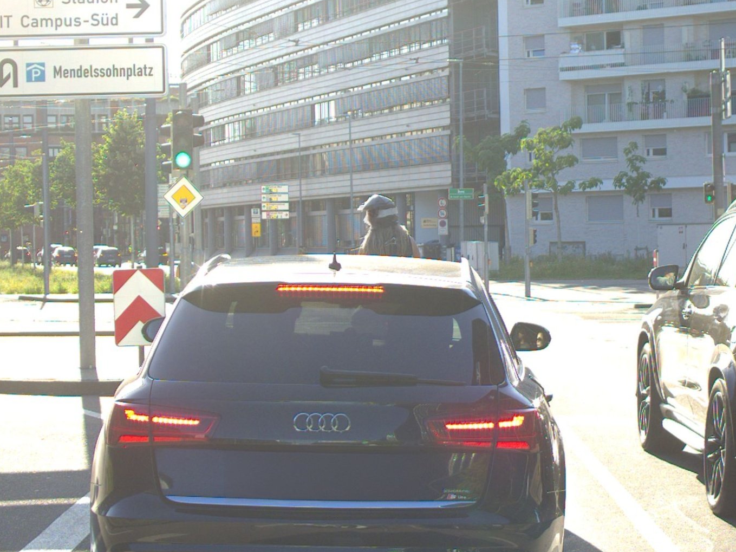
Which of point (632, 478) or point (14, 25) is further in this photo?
point (14, 25)

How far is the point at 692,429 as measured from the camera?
12.1 metres

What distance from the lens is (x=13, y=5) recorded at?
1941 centimetres

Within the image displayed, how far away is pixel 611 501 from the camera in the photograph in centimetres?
1072

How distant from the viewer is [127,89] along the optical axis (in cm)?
1937

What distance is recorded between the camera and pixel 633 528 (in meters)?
9.93

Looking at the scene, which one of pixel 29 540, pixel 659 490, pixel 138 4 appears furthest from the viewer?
pixel 138 4

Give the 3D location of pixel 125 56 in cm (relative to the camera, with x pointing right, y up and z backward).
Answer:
(-251, 226, -1935)

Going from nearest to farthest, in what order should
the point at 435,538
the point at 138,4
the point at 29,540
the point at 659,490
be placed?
1. the point at 435,538
2. the point at 29,540
3. the point at 659,490
4. the point at 138,4

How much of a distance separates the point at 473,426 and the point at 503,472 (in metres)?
0.20

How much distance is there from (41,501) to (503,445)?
4.93 metres

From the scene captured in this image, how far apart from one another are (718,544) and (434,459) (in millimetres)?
3210

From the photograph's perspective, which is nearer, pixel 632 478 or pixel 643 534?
pixel 643 534

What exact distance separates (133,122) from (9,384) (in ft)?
179

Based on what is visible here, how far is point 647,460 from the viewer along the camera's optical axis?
41.6ft

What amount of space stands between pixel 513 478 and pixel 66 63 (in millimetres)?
13660

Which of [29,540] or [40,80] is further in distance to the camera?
[40,80]

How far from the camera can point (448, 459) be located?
654 cm

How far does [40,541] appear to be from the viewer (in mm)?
9412

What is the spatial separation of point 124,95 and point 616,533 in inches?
430

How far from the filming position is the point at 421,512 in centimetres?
657

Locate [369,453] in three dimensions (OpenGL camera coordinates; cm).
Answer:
(1, -61, -641)

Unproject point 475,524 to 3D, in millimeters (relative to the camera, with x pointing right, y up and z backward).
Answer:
(382, -876, -6578)
